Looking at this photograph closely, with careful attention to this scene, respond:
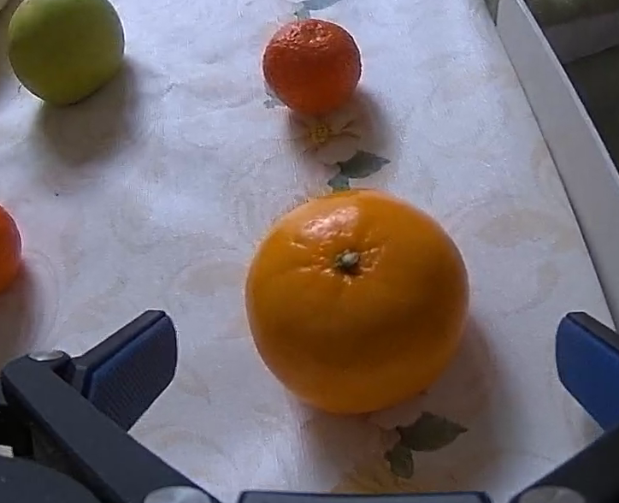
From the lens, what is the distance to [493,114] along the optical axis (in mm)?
211

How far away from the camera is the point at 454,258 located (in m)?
0.155

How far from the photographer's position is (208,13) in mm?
281

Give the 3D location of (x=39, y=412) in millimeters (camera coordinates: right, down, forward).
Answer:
(-36, 22, 78)

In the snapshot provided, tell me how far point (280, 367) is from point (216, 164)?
10.0 cm

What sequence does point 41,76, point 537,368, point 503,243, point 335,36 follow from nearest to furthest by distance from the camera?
point 537,368, point 503,243, point 335,36, point 41,76

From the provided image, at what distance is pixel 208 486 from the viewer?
170mm

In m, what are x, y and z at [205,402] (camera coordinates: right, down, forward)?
(-0.031, 0.045, 0.184)

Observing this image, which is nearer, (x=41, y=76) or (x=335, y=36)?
(x=335, y=36)

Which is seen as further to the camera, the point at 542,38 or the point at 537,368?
the point at 542,38

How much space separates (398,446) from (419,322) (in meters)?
0.041

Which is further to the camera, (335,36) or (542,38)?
(335,36)

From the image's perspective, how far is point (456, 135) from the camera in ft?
0.699

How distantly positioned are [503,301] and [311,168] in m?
0.084

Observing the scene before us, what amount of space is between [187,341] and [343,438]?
58 mm

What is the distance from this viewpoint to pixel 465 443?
161mm

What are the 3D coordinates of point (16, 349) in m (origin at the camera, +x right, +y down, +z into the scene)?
(-0.101, 0.036, 0.202)

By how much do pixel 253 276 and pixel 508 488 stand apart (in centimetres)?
8.5

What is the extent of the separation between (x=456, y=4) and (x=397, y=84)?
0.046 metres

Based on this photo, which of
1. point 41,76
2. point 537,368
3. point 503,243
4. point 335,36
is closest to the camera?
point 537,368

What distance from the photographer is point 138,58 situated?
271 millimetres

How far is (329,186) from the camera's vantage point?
219 mm

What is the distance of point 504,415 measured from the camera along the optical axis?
16.2 centimetres
